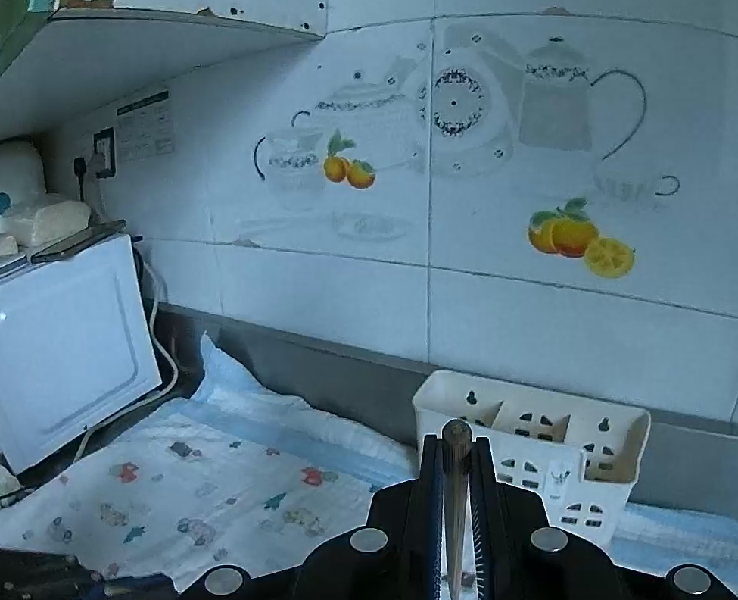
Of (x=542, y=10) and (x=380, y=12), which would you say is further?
(x=380, y=12)

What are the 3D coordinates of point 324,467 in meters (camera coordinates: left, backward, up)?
(0.055, -0.512, -0.189)

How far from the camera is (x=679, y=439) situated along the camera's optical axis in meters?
0.36

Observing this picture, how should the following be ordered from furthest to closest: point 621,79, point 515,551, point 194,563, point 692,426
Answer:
point 194,563 → point 692,426 → point 621,79 → point 515,551

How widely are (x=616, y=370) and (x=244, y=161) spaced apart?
1.601 ft

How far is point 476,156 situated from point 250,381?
405 millimetres

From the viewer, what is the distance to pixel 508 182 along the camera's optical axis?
1.311 ft

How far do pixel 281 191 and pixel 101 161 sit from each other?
18.35 inches

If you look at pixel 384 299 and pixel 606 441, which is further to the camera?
pixel 384 299

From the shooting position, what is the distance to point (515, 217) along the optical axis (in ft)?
1.33

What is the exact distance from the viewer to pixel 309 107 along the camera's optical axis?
0.48 metres

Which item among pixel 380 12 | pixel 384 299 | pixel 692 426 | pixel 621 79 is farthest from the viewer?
pixel 384 299

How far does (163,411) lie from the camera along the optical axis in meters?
0.63

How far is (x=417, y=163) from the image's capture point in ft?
1.44

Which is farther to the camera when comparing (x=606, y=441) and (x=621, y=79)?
(x=606, y=441)

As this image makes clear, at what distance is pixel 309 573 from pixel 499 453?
0.991ft

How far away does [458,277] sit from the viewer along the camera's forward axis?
0.46m

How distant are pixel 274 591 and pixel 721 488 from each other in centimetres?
47.0

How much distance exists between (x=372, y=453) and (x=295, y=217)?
0.28 meters

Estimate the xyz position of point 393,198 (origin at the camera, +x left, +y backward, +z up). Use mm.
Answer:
(-23, -465, 102)

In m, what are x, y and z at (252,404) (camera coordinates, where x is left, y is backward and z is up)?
(0.160, -0.607, -0.137)

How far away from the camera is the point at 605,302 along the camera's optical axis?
383 mm

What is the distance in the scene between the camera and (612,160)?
1.125 ft
